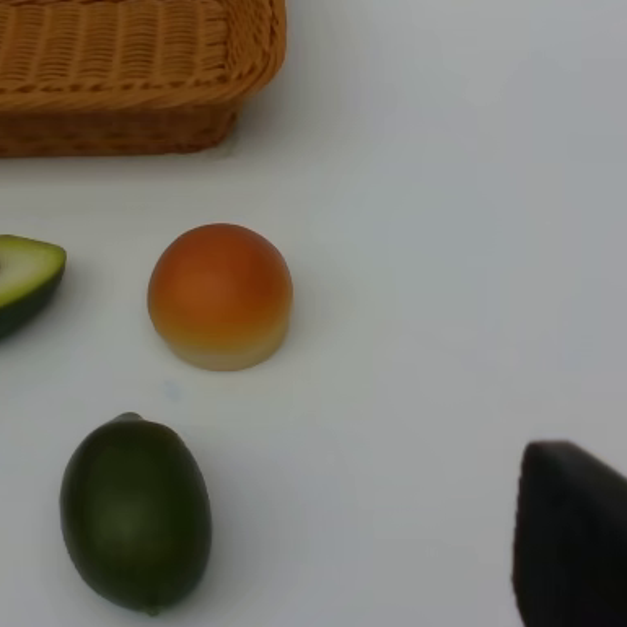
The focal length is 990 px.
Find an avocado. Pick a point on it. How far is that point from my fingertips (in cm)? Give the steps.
Where the fingertips would meet: pixel (188, 489), depth ≈ 12.0 cm
Avocado: pixel (134, 494), depth ≈ 35.4 cm
Forward = object depth − fingertip depth = 35.4 − 12.0 = 23.4 cm
Right of the fingertips ≈ -1.5 cm
Down from the fingertips ≈ 6.0 cm
Straight-line distance = √(forward² + right² + down²) = √(23.4² + (-1.5)² + 6.0²) = 24.2 cm
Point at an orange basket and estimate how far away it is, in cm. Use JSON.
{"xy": [83, 28], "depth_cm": 65.7}
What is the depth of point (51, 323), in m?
0.484
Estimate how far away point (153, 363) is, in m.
0.463
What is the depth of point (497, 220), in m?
0.513
